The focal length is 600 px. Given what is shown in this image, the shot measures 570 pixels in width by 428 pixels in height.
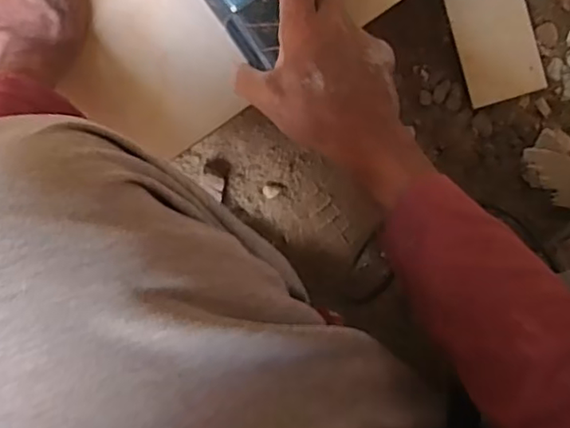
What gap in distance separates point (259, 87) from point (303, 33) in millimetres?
53

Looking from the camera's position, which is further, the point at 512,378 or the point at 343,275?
the point at 343,275

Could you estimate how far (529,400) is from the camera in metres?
0.305

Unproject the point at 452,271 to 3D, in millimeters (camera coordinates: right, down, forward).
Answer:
(98, 34, 338)

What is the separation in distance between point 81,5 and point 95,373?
0.366 meters

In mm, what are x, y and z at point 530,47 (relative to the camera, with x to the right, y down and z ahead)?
(235, -159, 534)

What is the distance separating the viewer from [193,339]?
22.5cm

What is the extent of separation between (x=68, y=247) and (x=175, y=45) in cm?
34.2

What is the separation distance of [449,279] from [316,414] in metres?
0.109

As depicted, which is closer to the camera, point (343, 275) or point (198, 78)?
point (198, 78)

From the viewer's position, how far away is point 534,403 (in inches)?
11.94

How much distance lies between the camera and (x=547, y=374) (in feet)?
0.987

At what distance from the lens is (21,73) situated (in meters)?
0.440

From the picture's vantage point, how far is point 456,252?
1.107 ft

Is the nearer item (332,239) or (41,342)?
(41,342)

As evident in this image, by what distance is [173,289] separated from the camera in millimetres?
220

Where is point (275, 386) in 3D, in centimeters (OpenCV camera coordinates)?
(-0.2, 7.3, 26.6)

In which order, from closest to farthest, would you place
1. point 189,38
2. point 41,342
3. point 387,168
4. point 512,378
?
point 41,342 < point 512,378 < point 387,168 < point 189,38

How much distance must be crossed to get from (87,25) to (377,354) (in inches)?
13.68

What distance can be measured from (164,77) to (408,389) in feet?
1.024

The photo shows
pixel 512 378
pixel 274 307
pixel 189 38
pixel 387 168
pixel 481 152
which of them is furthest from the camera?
pixel 481 152

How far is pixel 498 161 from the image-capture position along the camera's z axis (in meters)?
0.574

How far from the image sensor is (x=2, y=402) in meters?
0.200
